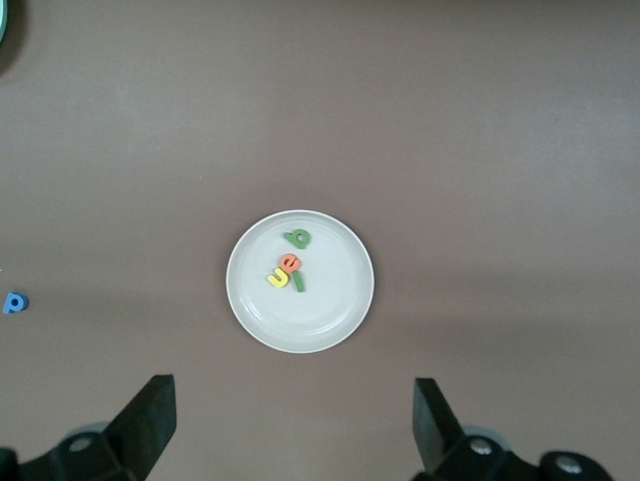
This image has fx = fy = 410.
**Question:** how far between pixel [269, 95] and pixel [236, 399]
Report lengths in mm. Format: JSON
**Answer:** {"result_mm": 436}

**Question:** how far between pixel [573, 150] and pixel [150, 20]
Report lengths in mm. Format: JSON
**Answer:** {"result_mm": 581}

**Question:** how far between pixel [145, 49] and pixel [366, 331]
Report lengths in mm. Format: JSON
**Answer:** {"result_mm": 482}

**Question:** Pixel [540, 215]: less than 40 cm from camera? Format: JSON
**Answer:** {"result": false}

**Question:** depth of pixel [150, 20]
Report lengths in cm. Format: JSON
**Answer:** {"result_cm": 52.2}

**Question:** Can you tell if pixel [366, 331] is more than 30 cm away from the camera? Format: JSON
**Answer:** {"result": true}

